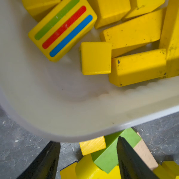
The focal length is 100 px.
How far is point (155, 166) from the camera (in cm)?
15.6
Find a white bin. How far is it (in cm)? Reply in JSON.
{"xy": [51, 118], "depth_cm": 7.8}
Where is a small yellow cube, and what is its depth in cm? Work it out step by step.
Pixel: (92, 147)
Edges: (80, 149), (105, 142)
Size in pixels = √((105 - 80)² + (149 - 142)²) = 26 px
True size ≈ 3.0 cm
Depth = focal length · true size / size in pixels = 100 · 3.0 / 26 = 11.5 cm
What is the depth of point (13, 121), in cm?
12.4
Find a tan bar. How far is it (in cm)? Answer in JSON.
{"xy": [144, 153], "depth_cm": 14.8}
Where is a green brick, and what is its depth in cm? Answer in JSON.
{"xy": [110, 154], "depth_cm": 12.2}
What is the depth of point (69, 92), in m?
0.124
